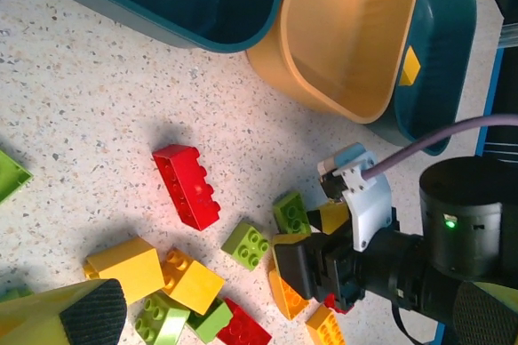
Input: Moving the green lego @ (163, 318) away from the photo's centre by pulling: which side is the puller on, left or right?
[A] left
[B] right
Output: A
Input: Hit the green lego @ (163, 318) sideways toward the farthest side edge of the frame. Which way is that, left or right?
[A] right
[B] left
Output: A
